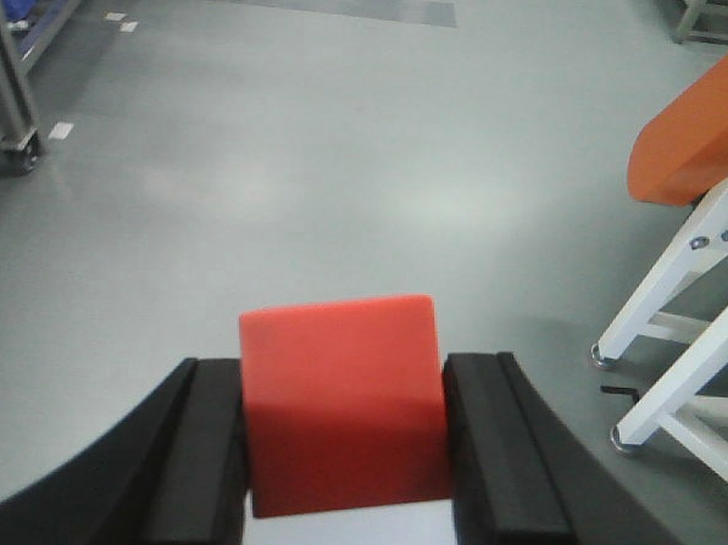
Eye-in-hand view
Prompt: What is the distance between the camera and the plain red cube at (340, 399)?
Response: 11.2 centimetres

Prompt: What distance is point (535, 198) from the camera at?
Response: 169.0 centimetres

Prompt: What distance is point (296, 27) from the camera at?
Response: 212.1 centimetres

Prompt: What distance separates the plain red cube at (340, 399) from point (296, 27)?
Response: 221.5 centimetres

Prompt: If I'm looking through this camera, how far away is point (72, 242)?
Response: 138.1 centimetres

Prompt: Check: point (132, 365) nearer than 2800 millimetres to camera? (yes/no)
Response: yes

